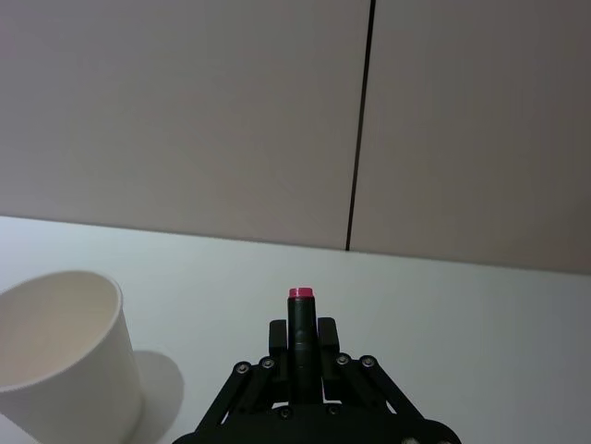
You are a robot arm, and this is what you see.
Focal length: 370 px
Prompt: camera to the pen @ x=301, y=319 distance pls
Use cm. Round it. Write numbers in words.
Response: sixteen centimetres

Prompt: Is the spot at x=587, y=154 more in the foreground than the spot at x=44, y=105? Yes or no?
Response: yes

Prompt: What's the depth of the spot at x=410, y=423 in this frame? Use cm. Round it. Write numbers in words.
Response: eleven centimetres

Prompt: Can you see whether the spot at x=409, y=363 or the spot at x=189, y=221 is farther from the camera?
Response: the spot at x=189, y=221

